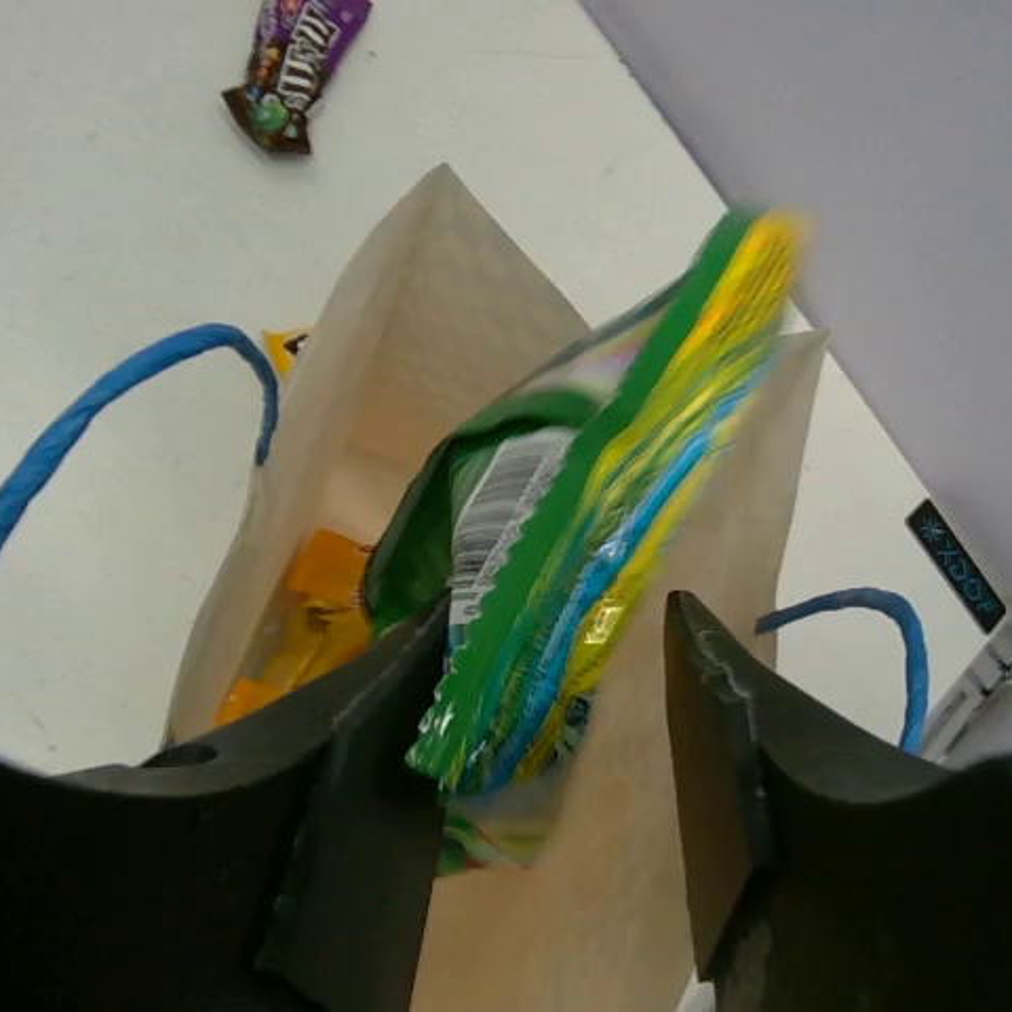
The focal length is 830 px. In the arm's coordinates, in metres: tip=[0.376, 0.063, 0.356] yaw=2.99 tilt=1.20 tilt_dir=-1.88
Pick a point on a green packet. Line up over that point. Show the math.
Green packet: at (601, 528)
Spot straight below the gripper: (566, 610)
Offset right in the image ≈ -0.008 m (measured in the arm's xy plane; from this camera angle, the point appears right of the landing spot)
Offset up in the image ≈ 0.005 m
Image right, in the arm's axes = (cos(yaw), sin(yaw)) = (cos(2.99), sin(2.99)) = (-0.989, 0.151)
Image up, in the arm's axes = (-sin(yaw), cos(yaw)) = (-0.151, -0.989)
Move = offset right * image right + offset up * image up = -0.008 * (-0.989, 0.151) + 0.005 * (-0.151, -0.989) = (0.007, -0.006) m
Target = tip + move = (0.376, 0.063) + (0.007, -0.006) = (0.383, 0.057) m
Length of the move = sqrt(0.007^2 + (-0.006)^2) = 0.009 m
Lined up before the move (within 0.02 m)? 0.009 < 0.02, so yes
